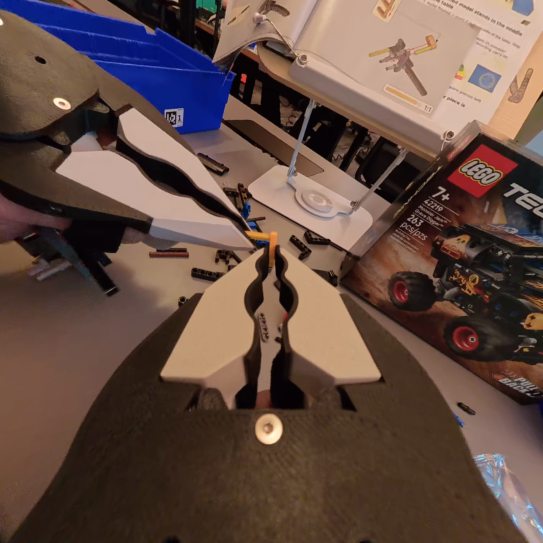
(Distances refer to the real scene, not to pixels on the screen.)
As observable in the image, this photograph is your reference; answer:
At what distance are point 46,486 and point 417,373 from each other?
20.0 centimetres

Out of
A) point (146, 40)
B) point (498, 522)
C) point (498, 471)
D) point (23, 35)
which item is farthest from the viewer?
point (146, 40)

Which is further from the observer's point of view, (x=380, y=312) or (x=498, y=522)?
(x=380, y=312)

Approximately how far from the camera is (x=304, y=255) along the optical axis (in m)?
0.312

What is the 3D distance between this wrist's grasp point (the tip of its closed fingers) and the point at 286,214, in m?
0.232

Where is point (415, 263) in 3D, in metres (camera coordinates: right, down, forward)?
(0.152, -0.009, 0.240)

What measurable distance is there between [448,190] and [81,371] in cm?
32.2

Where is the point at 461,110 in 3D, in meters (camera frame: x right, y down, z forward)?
(0.224, -0.190, 0.269)

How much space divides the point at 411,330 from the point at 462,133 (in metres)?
0.216

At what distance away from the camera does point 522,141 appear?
4.205m

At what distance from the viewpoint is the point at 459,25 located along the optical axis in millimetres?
268

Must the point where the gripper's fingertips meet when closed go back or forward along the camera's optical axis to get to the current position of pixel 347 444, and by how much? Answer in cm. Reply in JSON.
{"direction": "back", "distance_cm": 10.5}

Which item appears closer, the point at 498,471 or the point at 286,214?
the point at 498,471

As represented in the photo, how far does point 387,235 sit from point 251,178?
0.269 meters

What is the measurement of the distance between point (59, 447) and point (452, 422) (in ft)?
0.666

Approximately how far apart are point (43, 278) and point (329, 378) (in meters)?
0.250

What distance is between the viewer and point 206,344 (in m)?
0.073

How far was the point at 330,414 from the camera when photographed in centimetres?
5.2

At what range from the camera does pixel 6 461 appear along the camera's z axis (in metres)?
0.128

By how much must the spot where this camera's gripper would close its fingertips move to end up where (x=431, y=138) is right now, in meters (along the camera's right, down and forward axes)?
(0.185, -0.139, 0.111)

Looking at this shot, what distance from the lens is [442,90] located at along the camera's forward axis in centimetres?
26.9

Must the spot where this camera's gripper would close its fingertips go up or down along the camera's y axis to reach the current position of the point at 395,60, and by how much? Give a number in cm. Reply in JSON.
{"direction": "up", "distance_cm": 23.4}

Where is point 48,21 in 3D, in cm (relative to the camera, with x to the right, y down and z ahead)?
(-34.3, -38.4, 35.0)

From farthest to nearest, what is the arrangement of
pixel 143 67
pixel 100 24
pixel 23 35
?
pixel 100 24, pixel 143 67, pixel 23 35

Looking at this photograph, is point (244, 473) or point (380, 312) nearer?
point (244, 473)

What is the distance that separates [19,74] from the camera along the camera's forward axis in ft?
0.319

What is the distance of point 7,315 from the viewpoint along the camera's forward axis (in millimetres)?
171
